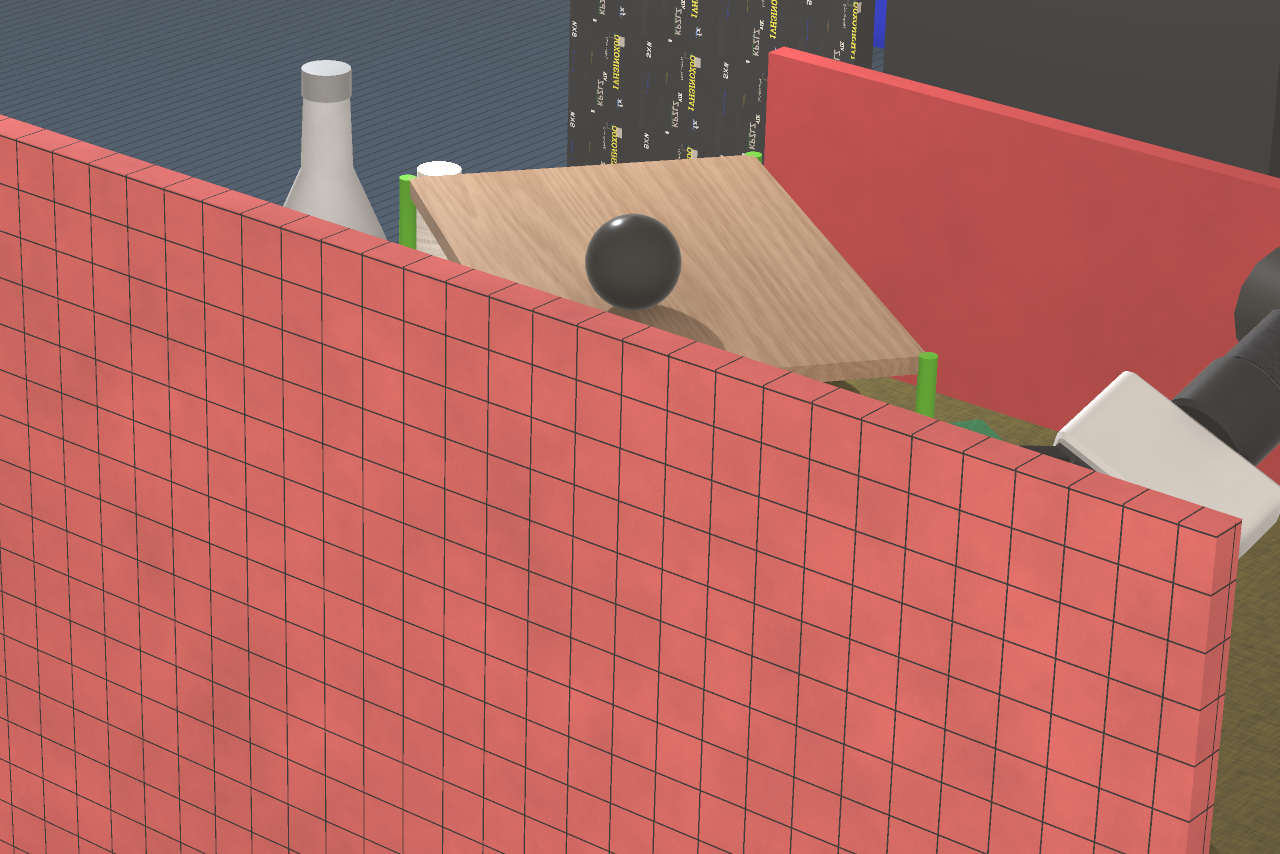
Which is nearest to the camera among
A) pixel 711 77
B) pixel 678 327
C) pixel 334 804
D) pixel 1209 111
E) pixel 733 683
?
pixel 733 683

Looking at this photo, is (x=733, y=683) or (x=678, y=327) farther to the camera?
(x=678, y=327)

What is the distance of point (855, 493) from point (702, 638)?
125mm

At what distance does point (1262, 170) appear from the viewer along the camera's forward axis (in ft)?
11.283

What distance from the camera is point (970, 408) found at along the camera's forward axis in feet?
8.537

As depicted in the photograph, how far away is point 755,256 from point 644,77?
2.581 m

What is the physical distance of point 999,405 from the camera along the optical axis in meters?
2.901

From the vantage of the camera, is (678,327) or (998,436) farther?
(998,436)

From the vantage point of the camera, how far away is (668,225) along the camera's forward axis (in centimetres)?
236.4

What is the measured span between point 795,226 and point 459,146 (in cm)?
309.7

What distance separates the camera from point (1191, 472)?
202.3 centimetres

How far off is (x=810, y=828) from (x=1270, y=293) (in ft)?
1.760

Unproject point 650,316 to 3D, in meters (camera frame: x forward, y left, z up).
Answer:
(2.225, -0.006, 0.065)

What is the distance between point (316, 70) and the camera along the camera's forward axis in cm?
228.3

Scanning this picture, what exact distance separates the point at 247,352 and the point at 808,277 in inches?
20.73

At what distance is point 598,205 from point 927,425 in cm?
80.4

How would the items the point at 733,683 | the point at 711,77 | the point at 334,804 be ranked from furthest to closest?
the point at 711,77 → the point at 334,804 → the point at 733,683

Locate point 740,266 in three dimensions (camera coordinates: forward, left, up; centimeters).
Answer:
(230.3, -6.1, 9.7)

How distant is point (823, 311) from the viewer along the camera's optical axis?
224.0cm

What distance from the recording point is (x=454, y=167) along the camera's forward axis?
258.0cm

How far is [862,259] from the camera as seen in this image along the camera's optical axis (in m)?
2.942

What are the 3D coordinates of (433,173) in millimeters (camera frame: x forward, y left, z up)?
(2568, 140, 172)
